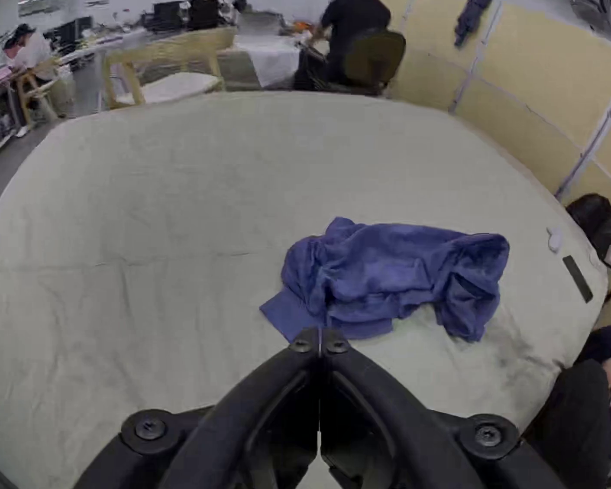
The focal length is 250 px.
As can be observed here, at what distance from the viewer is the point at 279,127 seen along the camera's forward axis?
0.622m

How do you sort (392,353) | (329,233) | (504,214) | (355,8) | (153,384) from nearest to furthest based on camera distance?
1. (153,384)
2. (392,353)
3. (329,233)
4. (504,214)
5. (355,8)

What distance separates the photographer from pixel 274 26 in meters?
4.172

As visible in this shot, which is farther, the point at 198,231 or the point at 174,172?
the point at 174,172

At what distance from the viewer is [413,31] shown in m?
1.507

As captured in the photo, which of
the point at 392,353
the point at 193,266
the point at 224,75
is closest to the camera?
the point at 392,353

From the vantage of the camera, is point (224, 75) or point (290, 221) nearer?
point (290, 221)

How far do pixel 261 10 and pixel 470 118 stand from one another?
5.558 meters

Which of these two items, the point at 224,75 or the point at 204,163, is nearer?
the point at 204,163

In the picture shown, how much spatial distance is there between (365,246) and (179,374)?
29.9 centimetres

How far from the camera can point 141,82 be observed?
1.194 metres

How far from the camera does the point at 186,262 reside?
34.0 centimetres

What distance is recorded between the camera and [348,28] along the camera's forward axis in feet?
3.353

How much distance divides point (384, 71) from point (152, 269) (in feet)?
5.028

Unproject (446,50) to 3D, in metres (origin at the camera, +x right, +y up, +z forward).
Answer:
(1.085, 1.499, 1.289)

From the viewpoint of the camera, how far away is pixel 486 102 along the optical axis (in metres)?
1.152

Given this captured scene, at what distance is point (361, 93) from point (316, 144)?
1066 millimetres

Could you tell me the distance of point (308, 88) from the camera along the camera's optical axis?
1571mm

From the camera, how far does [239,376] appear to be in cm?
26.2

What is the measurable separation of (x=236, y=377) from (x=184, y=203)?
0.994 ft

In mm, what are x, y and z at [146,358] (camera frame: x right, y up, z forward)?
(-200, -146, 249)

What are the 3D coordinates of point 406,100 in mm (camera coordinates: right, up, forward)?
(915, 1312, 1865)

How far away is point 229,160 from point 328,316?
0.387m
